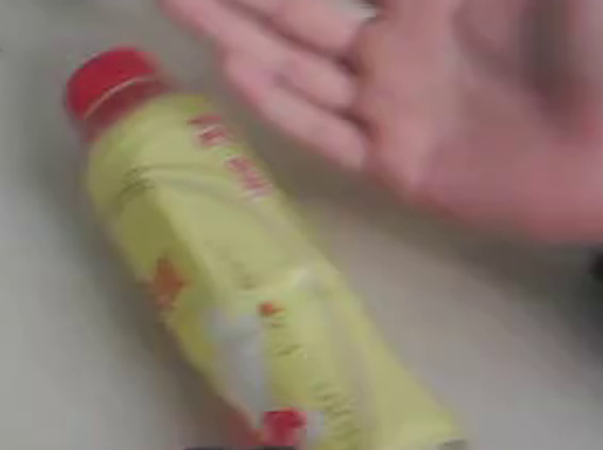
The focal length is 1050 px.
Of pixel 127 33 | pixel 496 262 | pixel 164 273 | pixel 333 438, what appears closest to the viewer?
pixel 333 438

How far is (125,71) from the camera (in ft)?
1.32

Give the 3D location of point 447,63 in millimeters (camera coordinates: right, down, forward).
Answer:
(46, -52, 342)

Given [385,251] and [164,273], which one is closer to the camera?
[164,273]

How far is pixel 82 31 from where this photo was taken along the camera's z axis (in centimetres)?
47.1

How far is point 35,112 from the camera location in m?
0.45

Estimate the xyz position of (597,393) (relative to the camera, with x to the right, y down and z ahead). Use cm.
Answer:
(10.8, 6.2, 39.5)

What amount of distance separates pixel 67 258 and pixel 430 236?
5.68 inches

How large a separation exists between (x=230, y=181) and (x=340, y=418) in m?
0.09

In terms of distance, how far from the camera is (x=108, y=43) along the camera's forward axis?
467 mm

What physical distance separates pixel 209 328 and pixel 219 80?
0.482 feet

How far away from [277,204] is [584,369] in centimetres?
13.4

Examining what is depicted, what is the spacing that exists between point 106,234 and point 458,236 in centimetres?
14.0

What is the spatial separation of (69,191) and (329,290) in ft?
0.47

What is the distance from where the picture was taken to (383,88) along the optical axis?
345mm

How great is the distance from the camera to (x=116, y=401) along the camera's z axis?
0.39 m

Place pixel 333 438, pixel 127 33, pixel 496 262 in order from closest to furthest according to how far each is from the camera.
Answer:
pixel 333 438
pixel 496 262
pixel 127 33

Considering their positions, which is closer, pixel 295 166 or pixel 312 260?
pixel 312 260

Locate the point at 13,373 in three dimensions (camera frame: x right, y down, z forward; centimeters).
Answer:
(-10.9, 5.7, 39.5)

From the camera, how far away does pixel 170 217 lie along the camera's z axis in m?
0.36

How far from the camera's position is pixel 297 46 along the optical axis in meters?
0.35

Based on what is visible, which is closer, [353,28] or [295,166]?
[353,28]

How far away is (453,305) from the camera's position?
0.41m
